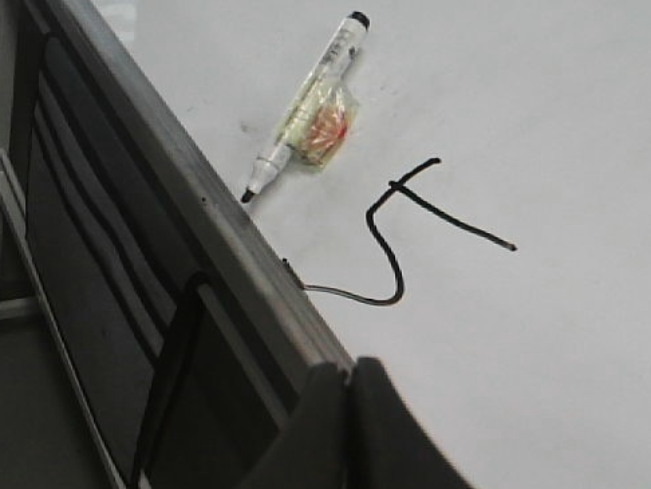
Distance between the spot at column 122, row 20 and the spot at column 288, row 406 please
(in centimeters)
Looks like 32.5 centimeters.
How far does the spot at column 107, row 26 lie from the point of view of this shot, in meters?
The camera is 0.509 meters from the spot at column 107, row 26.
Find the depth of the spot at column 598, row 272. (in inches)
Estimated at 11.1 inches.
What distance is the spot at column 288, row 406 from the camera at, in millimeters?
The camera is 370 millimeters from the spot at column 288, row 406.
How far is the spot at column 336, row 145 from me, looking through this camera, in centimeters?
I'd estimate 37.3 centimeters.
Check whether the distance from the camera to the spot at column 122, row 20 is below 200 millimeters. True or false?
False
